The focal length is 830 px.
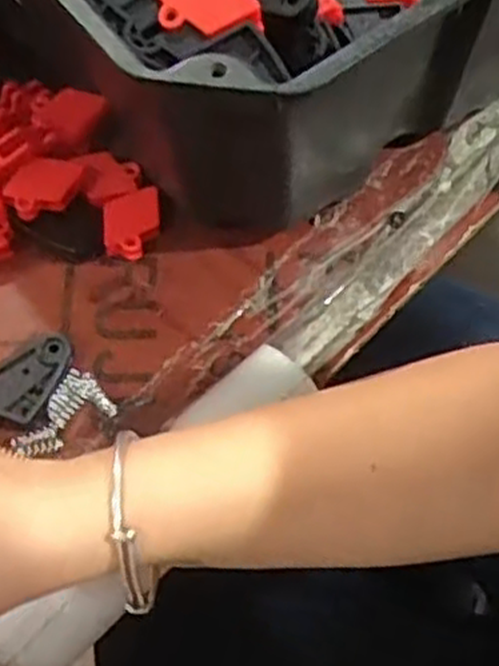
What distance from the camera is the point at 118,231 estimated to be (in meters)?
0.45

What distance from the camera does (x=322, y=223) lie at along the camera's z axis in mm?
464

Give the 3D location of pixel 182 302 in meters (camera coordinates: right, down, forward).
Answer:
(-0.035, -0.016, 0.440)

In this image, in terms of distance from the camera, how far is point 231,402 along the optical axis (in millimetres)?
408

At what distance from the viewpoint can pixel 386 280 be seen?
1.454 feet

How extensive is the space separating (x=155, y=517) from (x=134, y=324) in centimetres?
16.7

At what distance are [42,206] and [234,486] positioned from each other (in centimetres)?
22.5

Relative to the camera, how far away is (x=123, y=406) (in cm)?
41.0

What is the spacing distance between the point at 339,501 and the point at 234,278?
179mm

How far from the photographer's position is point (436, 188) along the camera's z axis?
47.1 cm

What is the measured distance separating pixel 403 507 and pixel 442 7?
7.72 inches

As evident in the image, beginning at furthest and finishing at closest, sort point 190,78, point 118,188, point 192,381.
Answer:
point 118,188, point 192,381, point 190,78

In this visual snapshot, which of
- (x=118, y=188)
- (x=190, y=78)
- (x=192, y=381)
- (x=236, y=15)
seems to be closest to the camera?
(x=190, y=78)

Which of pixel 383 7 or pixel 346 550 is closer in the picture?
pixel 346 550

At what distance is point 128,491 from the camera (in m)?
0.29

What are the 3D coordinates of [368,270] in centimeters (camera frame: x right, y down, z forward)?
(6.5, -3.4, 44.6)

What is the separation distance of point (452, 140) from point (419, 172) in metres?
0.03

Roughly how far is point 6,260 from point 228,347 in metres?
0.13

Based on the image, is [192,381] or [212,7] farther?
[192,381]

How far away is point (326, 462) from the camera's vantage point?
30.1 centimetres

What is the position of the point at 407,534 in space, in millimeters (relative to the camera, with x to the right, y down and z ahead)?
(61, 78, 315)

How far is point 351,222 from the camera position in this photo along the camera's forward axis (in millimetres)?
465

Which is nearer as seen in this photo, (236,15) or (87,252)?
(236,15)
